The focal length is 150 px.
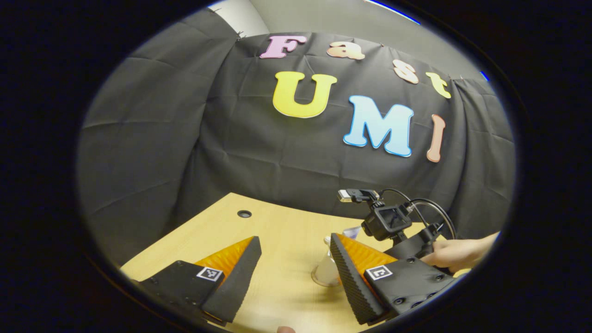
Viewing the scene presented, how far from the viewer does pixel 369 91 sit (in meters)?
0.711

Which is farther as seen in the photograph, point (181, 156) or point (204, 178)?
point (204, 178)

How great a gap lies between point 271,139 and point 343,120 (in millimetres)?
427

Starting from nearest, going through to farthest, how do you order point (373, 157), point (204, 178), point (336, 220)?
point (336, 220) < point (373, 157) < point (204, 178)

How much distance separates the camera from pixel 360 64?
0.685m

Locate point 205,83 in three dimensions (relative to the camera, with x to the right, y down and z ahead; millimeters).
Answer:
(-628, -677, 708)

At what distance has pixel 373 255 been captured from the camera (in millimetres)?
87

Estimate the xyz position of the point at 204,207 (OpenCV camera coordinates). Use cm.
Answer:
(-64.1, 30.2, 85.9)

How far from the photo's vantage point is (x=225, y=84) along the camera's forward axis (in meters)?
0.785

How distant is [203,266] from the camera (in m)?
0.069

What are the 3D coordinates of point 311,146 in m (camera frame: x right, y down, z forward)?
(0.081, -0.142, 0.793)

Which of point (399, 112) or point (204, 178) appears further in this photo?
point (204, 178)

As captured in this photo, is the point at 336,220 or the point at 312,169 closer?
the point at 336,220

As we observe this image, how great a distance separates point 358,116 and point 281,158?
0.520 m

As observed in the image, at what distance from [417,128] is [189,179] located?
1.535m

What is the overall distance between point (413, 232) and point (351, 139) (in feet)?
2.287

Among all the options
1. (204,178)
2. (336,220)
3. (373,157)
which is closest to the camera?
(336,220)

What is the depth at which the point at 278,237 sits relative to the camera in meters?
0.452

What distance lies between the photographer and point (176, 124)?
0.612 m

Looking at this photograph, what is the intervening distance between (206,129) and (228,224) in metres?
0.719

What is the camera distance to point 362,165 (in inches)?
29.81

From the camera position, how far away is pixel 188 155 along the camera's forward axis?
0.755m

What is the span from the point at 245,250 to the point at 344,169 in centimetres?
74.0
